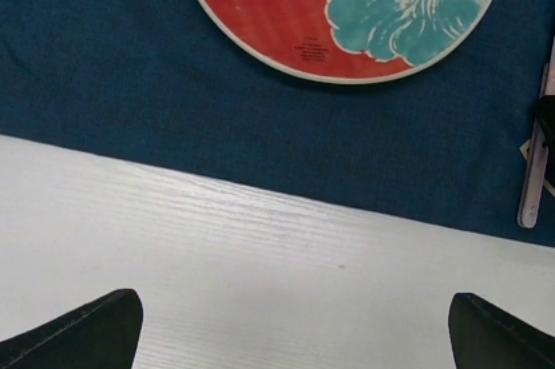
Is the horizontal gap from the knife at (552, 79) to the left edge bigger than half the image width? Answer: Yes
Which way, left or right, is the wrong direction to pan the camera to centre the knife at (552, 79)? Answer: Left
